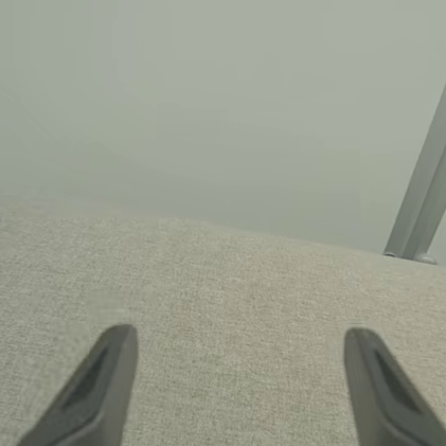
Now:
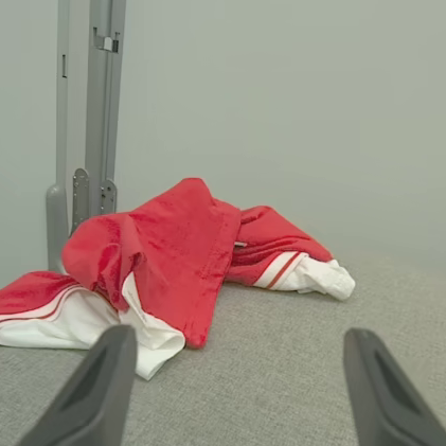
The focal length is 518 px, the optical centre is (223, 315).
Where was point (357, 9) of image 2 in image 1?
out of view
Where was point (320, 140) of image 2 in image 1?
[9, 59]
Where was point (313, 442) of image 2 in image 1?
out of view
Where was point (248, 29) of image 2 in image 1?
out of view
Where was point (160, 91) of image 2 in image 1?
out of view
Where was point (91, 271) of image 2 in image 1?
out of view
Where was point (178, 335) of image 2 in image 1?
out of view
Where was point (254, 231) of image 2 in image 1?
out of view
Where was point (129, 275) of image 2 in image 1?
out of view
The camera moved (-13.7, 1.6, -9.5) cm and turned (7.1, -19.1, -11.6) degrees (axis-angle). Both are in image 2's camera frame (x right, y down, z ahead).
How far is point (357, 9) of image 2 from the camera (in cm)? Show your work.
Same point in image 1: out of view, so can't triangulate
Depth: about 74.7 cm
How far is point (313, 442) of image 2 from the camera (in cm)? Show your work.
Same point in image 1: out of view, so can't triangulate
Depth: about 29.1 cm
